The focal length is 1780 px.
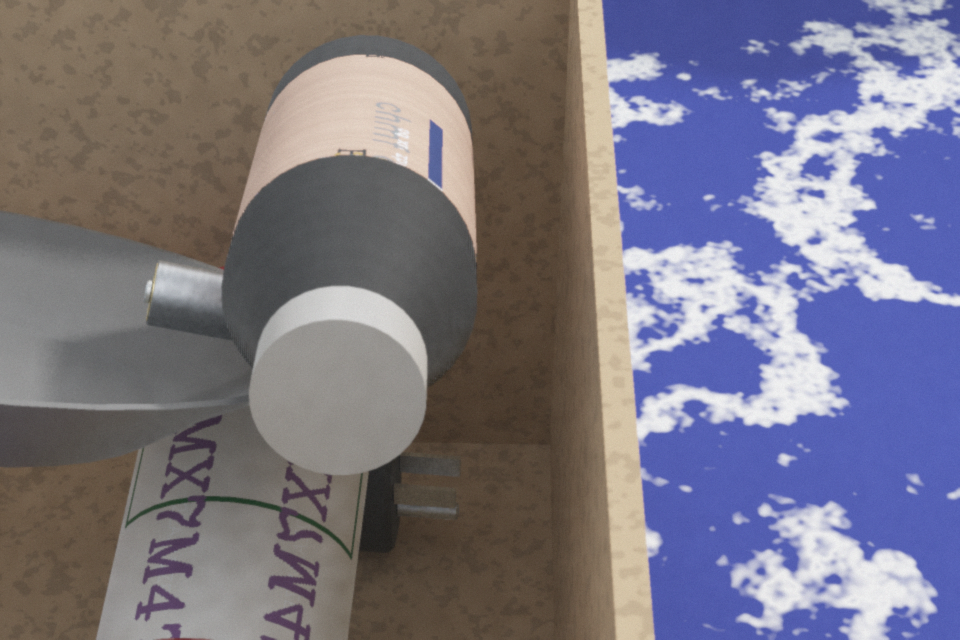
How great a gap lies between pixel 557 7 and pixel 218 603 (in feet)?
0.555

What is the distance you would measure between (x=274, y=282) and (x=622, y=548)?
87mm

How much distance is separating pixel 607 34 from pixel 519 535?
0.984 feet

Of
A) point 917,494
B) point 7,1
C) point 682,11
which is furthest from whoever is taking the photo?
point 682,11

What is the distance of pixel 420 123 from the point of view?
0.364 m

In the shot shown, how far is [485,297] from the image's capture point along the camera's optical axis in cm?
49.9

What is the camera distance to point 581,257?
14.38 inches

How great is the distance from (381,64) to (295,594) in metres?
0.118

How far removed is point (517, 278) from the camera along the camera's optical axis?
0.495 m

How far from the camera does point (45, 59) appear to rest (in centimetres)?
45.4

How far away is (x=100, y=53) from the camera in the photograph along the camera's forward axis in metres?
0.453

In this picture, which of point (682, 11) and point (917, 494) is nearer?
point (917, 494)

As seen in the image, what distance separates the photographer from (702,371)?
56.5 cm

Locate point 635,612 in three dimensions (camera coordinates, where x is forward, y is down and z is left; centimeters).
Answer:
(25.4, 4.2, -2.2)

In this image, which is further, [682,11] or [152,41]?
[682,11]

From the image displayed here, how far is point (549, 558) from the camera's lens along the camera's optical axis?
495 millimetres

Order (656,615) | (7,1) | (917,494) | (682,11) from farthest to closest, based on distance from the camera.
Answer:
(682,11) → (917,494) → (656,615) → (7,1)

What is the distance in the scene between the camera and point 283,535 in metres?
0.398

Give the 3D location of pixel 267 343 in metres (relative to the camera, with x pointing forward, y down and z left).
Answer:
(0.298, 0.004, 0.036)

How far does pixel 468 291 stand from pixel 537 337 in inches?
6.96

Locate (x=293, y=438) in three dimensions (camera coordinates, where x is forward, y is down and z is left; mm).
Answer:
(304, 20, 32)

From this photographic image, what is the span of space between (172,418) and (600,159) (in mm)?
97

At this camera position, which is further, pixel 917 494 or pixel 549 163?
pixel 917 494
